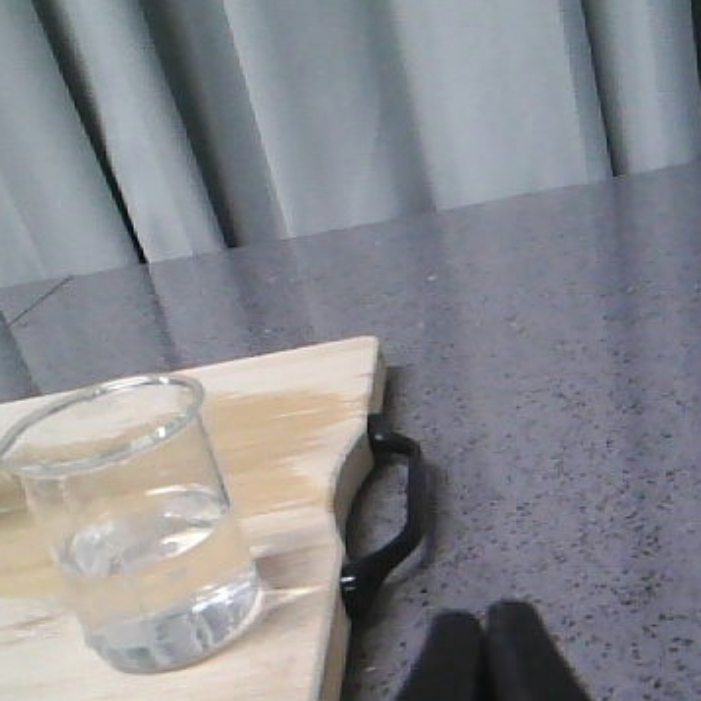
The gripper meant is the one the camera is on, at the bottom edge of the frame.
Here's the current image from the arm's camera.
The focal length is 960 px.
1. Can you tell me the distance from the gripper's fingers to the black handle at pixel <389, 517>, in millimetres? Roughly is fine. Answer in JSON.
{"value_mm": 204}
